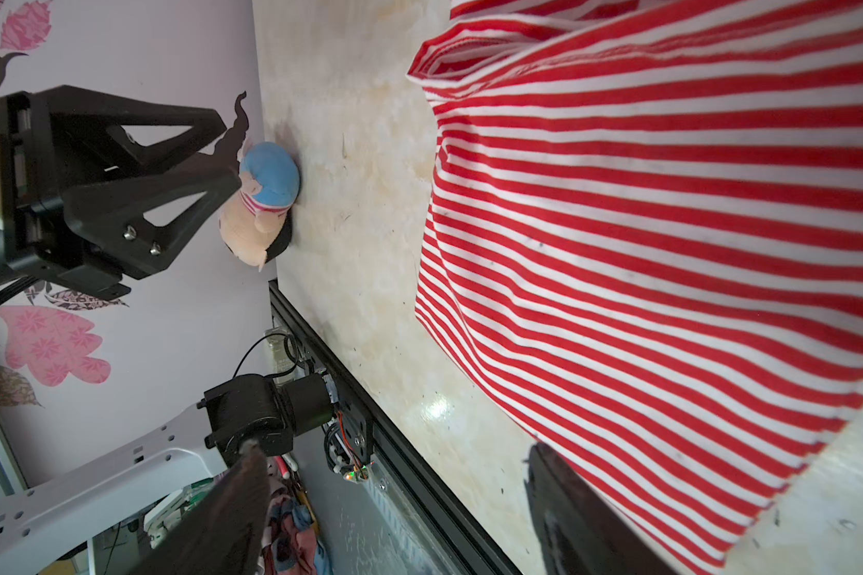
Is the plush toy beyond where the jaws end up after a 60 cm advance along their pointing direction?

No

Give the horizontal offset in the image from the fingertips to the plush toy. Reply in plain English.

19.5 cm left to line up with the plush toy.

From the wrist camera, does the striped cloth at 664,276 show up left or right of the gripper? Reply in plain English.

From what I can see, right.

On the wrist camera, does the arm need to shift up or down to be pointed dead at the striped cloth at 664,276? Reply in plain English.

Head up to aim at the striped cloth at 664,276.

